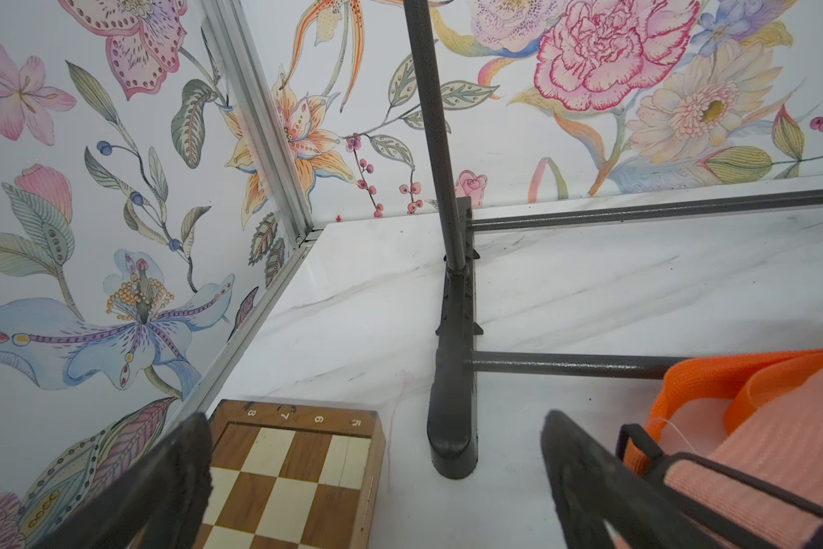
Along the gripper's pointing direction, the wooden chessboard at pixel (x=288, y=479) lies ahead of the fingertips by 0.048 m.
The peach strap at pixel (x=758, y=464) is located 0.151 m from the end effector's fingertips.
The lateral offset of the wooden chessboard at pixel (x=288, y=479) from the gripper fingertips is 0.050 m left.
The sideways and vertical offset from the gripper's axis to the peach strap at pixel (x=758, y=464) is 0.144 m right and 0.040 m down.
